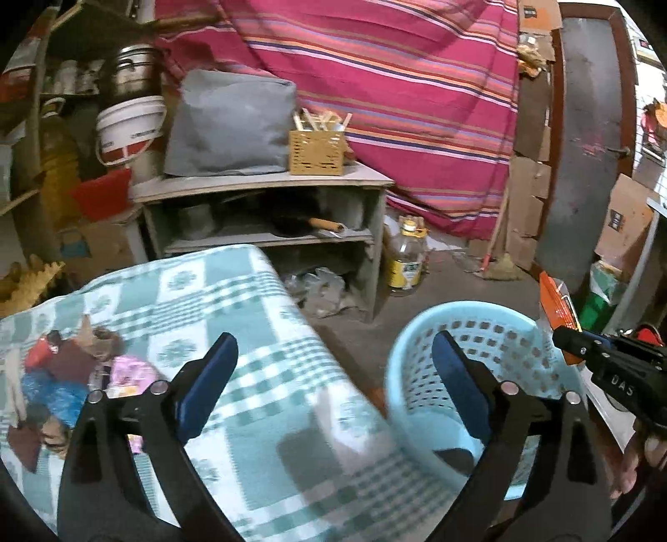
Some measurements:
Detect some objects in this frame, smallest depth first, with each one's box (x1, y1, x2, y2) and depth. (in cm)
- light blue plastic basket: [385, 301, 585, 499], 36.9 cm
- gray cloth cover: [164, 70, 296, 176], 63.0 cm
- tan woven basket: [289, 130, 346, 176], 68.0 cm
- yellow cooking oil bottle: [389, 217, 427, 296], 107.5 cm
- broom: [474, 183, 523, 281], 128.4 cm

